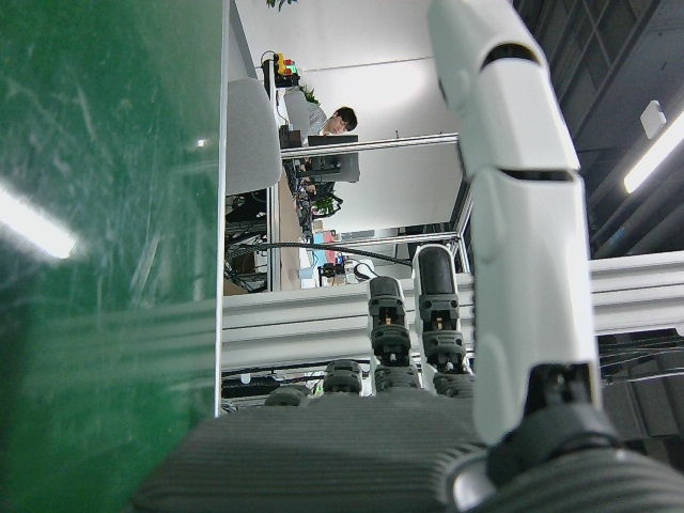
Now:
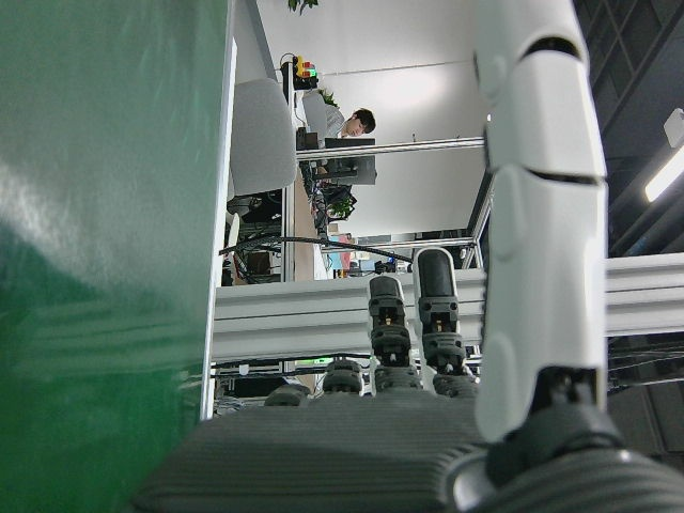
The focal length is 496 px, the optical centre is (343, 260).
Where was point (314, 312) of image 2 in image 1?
[314, 319]
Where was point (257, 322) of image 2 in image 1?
[257, 331]
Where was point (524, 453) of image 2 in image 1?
on the gripper
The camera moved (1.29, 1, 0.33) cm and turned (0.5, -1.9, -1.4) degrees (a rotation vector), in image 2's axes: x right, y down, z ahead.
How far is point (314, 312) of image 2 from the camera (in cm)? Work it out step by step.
In image 1: (314, 319)
Lens distortion: small
Without the rotation = (314, 319) rotated by (-0.5, 1.9, 1.4) degrees = (329, 323)
Shift in x = 329 − 314 = 15 px
Pixels from centre = 329 − 343 = -14 px
Depth = (focal length × move right − pixels from centre × move ahead) ÷ shift = (496 × 1.29 − (-14) × 0.33) ÷ 15 = (639.84 − (-4.62)) ÷ 15 = 644.46 ÷ 15 = 43.0 cm
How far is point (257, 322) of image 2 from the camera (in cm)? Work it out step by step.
In image 1: (257, 331)
Lens distortion: small
Without the rotation = (257, 331) rotated by (-0.5, 1.9, 1.4) degrees = (272, 333)
Shift in x = 272 − 257 = 15 px
Pixels from centre = 272 − 343 = -71 px
Depth = (focal length × move right − pixels from centre × move ahead) ÷ shift = (496 × 1.29 − (-71) × 0.33) ÷ 15 = (639.84 − (-23.43)) ÷ 15 = 663.27 ÷ 15 = 44.2 cm
